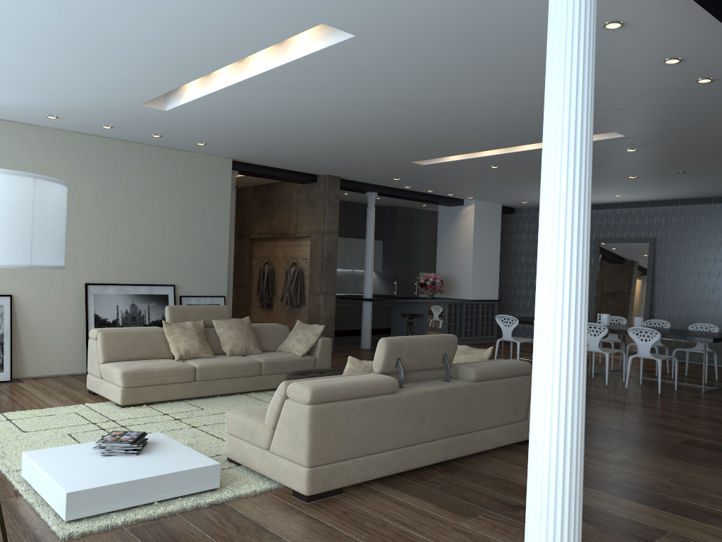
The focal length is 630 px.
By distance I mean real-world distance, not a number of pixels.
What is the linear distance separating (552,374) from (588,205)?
57 centimetres

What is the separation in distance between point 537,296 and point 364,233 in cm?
1241

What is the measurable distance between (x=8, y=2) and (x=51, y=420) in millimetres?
3346

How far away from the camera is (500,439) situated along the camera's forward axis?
499cm

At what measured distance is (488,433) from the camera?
4885 millimetres

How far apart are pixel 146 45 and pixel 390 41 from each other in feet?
5.91

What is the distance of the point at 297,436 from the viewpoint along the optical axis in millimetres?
3802

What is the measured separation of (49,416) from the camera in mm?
5527

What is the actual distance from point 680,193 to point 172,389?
9.09 metres

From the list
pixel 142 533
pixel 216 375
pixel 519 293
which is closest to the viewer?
pixel 142 533

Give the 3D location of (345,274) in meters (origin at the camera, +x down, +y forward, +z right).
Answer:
(0.07, 14.62, -0.35)

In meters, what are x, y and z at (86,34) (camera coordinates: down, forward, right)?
(-1.66, 4.41, -1.94)

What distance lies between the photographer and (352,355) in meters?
10.6

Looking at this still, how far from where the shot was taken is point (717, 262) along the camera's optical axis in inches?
437

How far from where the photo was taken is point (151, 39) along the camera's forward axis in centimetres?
445

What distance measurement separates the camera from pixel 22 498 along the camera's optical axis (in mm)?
3655

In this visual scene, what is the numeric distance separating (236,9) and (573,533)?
3.42 metres

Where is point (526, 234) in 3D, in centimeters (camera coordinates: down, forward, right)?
(-82, 1406, 372)

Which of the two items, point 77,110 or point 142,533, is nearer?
point 142,533

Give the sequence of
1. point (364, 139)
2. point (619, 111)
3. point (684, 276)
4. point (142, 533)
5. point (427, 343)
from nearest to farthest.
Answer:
point (142, 533) < point (427, 343) < point (619, 111) < point (364, 139) < point (684, 276)

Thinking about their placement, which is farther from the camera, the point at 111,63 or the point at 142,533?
the point at 111,63

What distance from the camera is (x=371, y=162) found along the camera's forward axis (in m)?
9.05

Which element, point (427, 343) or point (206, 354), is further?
point (206, 354)
